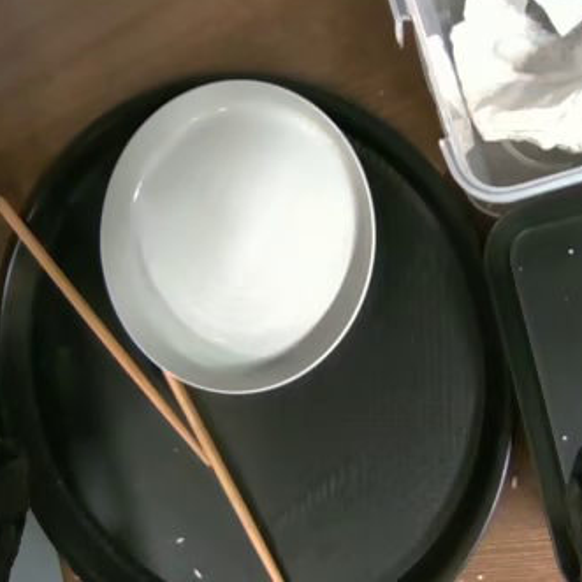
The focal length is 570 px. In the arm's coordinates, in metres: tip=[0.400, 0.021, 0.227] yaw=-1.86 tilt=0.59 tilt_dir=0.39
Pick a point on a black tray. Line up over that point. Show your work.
Black tray: pixel (366, 451)
Spot straight below the gripper: (460, 338)
Error right in the image ≈ -0.053 m
Error up in the image ≈ -0.067 m
Image right, in the arm's axes = (cos(yaw), sin(yaw)) = (cos(-1.86), sin(-1.86)) = (-0.285, -0.958)
Image up, in the arm's axes = (-sin(yaw), cos(yaw)) = (0.958, -0.285)
Move = error right × image right + error up × image up = -0.053 × (-0.285, -0.958) + (-0.067) × (0.958, -0.285) = (-0.049, 0.070) m
New position = tip + move = (0.400, 0.021) + (-0.049, 0.070) = (0.351, 0.091) m
Distance to move = √((-0.049)² + 0.070²) = 0.085 m
Already lined up (within 0.02 m)? 0.085 ≥ 0.02, so no
